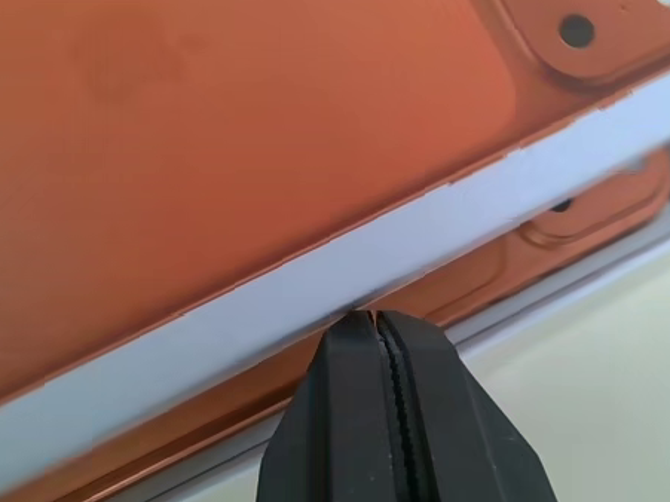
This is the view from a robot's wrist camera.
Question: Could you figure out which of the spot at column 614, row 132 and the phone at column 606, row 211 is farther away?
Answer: The phone at column 606, row 211

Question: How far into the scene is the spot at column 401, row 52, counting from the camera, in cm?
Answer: 9.5cm

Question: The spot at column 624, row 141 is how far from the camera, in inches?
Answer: 3.6in

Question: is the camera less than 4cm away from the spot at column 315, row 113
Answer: No

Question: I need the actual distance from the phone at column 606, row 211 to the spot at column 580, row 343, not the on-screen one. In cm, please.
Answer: 3.4cm

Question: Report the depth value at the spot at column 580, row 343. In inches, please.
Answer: 5.5in

